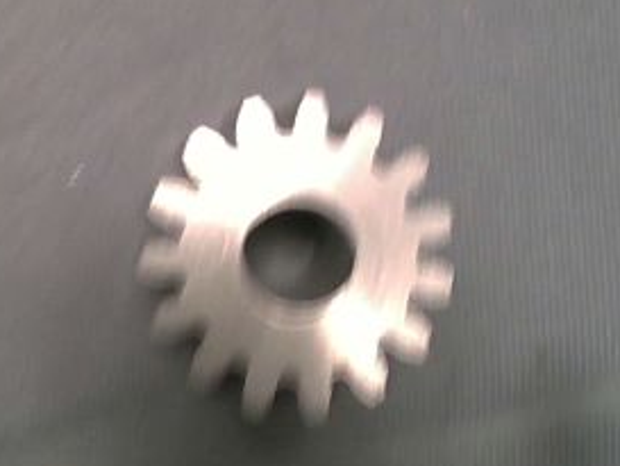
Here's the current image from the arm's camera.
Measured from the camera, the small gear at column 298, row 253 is 13.4 cm away.
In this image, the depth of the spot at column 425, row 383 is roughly 14.5 cm.
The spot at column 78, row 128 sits 13.1 cm from the camera.
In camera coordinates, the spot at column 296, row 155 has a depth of 11.5 cm.
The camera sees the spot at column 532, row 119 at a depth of 14.5 cm.
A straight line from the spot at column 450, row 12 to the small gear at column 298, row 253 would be 4.5 cm long.
